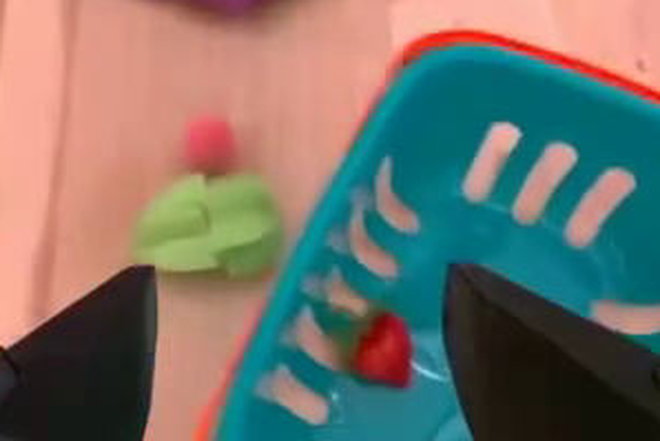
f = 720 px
Cutting the photo along a vertical line between the small round pink toy fruit at [209, 147] and the small red strawberry at [382, 364], which half, left or right, would the small red strawberry at [382, 364] end up in?

right

Suppose the small red strawberry at [382, 364] gets towed away from the small round pink toy fruit at [209, 147]. Which side of the small red strawberry at [382, 364] is at the front, right or left?

right

